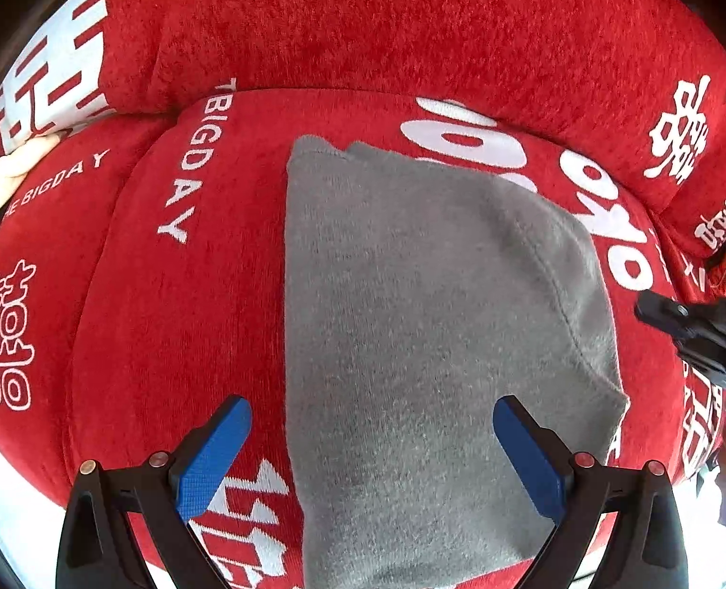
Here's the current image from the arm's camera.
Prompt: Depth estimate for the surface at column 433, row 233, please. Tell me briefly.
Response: About 15.4 cm.

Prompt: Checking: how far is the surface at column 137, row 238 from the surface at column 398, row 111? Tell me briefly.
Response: 27.0 cm

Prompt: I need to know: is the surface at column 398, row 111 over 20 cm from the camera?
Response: yep

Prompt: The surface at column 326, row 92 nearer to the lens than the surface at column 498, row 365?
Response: nope

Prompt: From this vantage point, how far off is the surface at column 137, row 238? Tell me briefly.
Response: It's about 19.2 cm away.

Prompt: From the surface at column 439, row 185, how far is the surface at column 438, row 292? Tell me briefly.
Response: About 8.0 cm, straight-line.

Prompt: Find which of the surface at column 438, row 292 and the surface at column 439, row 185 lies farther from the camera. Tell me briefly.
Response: The surface at column 439, row 185 is further away.

